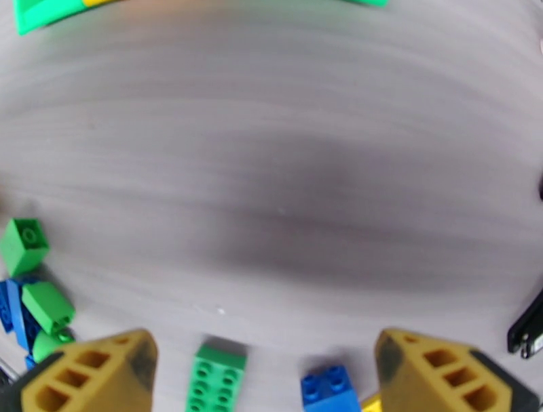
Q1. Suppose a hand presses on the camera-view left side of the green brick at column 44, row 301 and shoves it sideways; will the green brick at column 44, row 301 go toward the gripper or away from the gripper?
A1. toward the gripper

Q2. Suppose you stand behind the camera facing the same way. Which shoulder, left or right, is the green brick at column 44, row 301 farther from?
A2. right

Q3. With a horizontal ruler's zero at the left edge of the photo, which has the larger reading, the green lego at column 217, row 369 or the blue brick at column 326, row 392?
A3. the blue brick

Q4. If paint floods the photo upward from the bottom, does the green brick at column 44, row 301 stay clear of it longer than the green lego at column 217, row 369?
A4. yes

